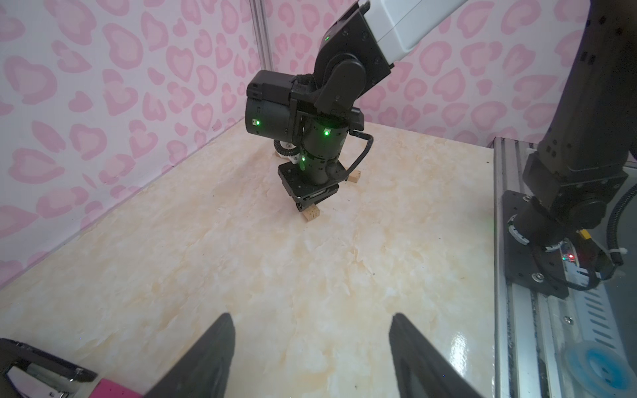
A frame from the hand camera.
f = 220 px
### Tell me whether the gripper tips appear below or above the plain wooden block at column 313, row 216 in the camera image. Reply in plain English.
In the camera image, the gripper tips are below the plain wooden block at column 313, row 216.

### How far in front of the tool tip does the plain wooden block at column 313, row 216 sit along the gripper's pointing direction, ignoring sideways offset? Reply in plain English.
Along the tool axis, the plain wooden block at column 313, row 216 sits beyond the tool tip by 12.1 in.

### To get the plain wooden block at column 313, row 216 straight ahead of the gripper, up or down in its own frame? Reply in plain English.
In the tool frame, pointing straight at the plain wooden block at column 313, row 216 requires the gripper to move down.

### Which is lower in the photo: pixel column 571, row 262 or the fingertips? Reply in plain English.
The fingertips are lower in the photo.

